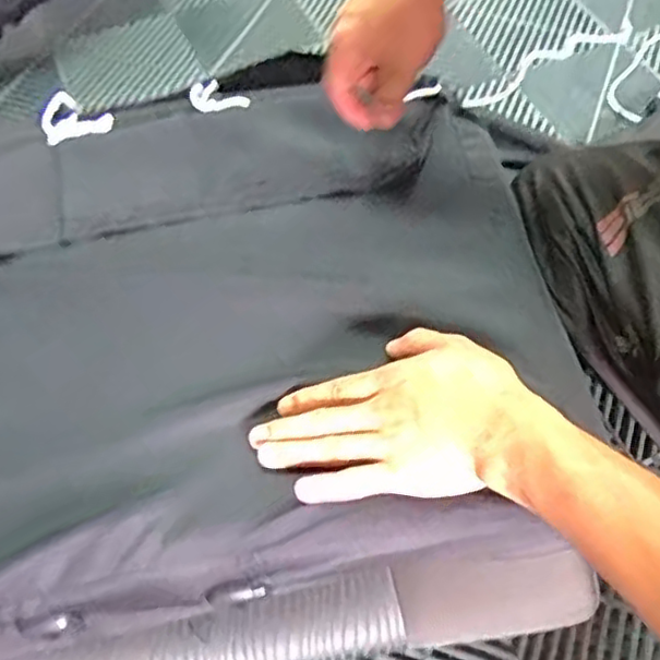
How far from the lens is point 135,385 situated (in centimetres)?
51.4

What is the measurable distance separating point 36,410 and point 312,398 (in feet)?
0.63

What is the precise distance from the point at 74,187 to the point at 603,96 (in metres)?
0.72

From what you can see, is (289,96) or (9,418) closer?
(9,418)

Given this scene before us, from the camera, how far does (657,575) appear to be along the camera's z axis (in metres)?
0.32

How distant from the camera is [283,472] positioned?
0.46m

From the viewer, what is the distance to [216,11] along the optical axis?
1.16 meters

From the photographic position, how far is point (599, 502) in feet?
1.16

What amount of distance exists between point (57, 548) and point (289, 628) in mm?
189

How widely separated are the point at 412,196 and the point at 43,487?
350 mm

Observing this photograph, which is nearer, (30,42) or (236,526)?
(236,526)

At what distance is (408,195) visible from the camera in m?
0.59

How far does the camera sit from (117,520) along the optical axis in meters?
0.45

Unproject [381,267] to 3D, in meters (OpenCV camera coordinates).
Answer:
(0.040, -0.047, 0.552)

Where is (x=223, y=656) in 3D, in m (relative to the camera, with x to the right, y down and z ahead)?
(-0.078, 0.242, 0.525)

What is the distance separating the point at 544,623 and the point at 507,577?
0.149ft

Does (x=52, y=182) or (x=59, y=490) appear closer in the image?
(x=59, y=490)

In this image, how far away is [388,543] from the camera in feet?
1.43

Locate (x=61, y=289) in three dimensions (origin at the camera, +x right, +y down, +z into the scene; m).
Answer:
(-0.206, -0.030, 0.570)

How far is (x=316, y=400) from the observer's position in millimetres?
477

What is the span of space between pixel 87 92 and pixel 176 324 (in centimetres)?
67.6

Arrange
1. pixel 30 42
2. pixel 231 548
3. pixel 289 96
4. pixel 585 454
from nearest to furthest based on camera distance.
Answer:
pixel 585 454, pixel 231 548, pixel 289 96, pixel 30 42

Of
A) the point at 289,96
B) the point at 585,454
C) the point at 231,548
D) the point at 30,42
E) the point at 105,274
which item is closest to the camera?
the point at 585,454
